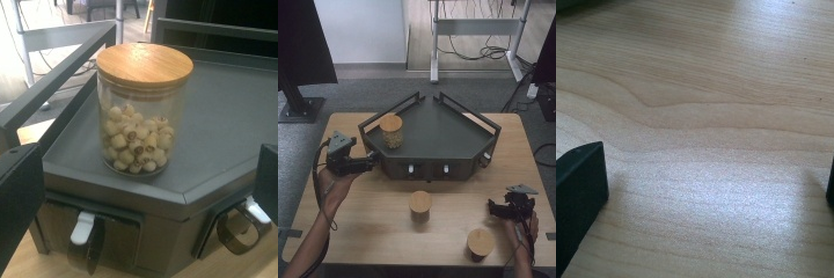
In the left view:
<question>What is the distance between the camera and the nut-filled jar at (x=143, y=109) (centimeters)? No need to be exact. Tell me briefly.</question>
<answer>In camera coordinates, the nut-filled jar at (x=143, y=109) has a depth of 15 cm.</answer>
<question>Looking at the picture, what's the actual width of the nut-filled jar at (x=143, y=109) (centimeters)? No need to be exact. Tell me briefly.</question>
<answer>Measured across, the nut-filled jar at (x=143, y=109) comes to 5 cm.</answer>
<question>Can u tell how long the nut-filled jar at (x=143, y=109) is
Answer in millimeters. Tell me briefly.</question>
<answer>The span of the nut-filled jar at (x=143, y=109) along its longest direction is 93 mm.</answer>
